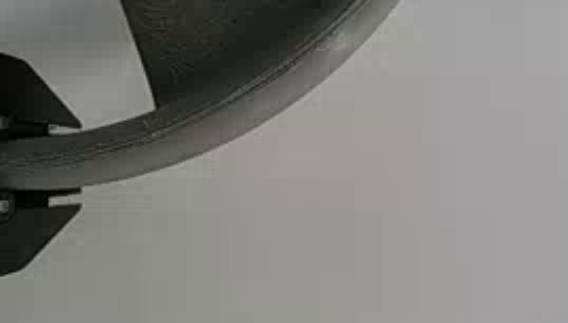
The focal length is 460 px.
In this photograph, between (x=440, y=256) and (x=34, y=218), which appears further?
(x=440, y=256)

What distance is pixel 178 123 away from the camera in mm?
113

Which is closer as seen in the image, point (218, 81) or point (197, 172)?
point (218, 81)

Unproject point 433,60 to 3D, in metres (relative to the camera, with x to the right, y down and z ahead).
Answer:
(0.125, -0.085, 0.387)

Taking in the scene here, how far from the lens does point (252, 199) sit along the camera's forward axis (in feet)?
1.171

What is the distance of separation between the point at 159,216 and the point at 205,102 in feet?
0.832

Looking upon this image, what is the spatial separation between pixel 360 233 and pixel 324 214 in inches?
1.27

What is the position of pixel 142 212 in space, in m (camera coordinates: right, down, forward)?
(-0.109, 0.039, 0.346)

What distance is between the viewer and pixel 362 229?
0.364 m

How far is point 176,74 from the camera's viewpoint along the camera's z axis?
13.7 centimetres

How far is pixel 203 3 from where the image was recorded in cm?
13.7

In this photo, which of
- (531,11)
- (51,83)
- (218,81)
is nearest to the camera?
(218,81)

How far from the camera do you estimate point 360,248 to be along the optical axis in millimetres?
362

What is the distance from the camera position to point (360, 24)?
119 millimetres

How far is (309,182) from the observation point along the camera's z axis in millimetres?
364

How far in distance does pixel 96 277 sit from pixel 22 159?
254mm

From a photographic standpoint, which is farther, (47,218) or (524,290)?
(524,290)

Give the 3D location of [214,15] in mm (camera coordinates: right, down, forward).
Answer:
(-21, -44, 136)

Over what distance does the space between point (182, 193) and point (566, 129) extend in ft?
1.064

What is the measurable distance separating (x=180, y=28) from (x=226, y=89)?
3.7 cm

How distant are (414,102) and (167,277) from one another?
0.242m

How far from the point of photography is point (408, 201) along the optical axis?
0.371m

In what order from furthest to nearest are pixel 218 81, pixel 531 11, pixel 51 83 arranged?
pixel 531 11, pixel 51 83, pixel 218 81
